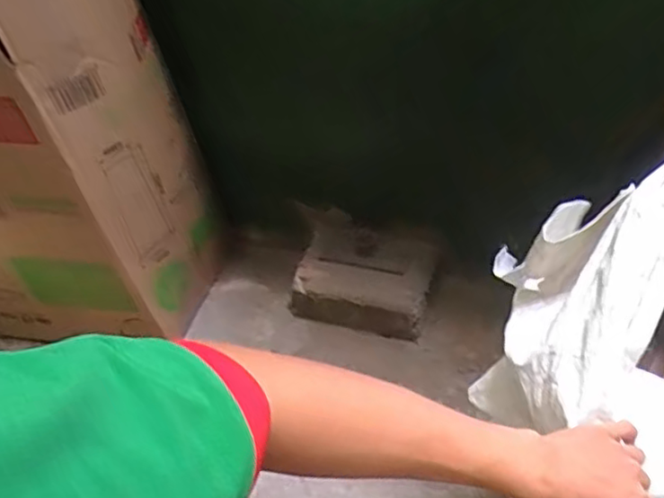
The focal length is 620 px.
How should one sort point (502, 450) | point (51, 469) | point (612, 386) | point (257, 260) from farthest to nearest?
1. point (257, 260)
2. point (612, 386)
3. point (502, 450)
4. point (51, 469)

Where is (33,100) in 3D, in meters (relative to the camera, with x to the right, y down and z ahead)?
(-0.431, -0.208, 1.087)

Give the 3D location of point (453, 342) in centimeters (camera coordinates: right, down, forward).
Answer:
(29.0, 22.3, 141.9)

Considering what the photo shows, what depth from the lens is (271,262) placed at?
1612 millimetres

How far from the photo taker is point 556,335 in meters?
0.525

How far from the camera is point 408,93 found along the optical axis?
1.304 metres

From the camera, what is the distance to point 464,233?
5.534 ft

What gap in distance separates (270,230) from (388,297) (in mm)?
353

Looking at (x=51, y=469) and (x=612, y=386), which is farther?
(x=612, y=386)

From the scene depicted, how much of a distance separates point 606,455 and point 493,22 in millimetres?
997

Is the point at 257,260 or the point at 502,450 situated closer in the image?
the point at 502,450

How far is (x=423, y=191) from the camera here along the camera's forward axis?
1522 millimetres

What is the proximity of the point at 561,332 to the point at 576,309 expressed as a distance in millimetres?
24

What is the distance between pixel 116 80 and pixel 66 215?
31.8 centimetres

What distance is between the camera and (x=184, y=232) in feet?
4.849

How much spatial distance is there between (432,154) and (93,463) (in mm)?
1302

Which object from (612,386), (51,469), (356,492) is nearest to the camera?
(51,469)

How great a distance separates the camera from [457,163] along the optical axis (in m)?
1.500

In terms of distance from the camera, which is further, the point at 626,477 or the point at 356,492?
the point at 356,492

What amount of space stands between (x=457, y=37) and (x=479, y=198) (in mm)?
494

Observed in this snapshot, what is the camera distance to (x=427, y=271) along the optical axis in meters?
1.431

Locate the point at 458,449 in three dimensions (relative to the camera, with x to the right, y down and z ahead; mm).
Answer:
(82, 129, 379)

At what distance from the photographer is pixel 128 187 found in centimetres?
128.1
